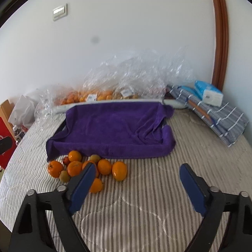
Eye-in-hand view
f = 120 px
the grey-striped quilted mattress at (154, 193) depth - 198 mm
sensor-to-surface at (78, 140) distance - 333 mm
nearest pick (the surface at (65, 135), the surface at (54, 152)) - the surface at (54, 152)
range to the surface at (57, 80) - 559 mm
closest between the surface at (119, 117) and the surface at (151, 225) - the surface at (151, 225)
